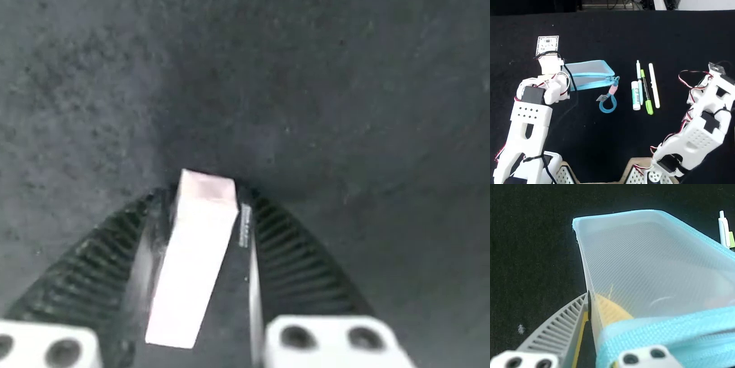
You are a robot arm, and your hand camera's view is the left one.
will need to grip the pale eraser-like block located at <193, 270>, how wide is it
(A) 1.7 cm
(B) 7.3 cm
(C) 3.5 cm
A
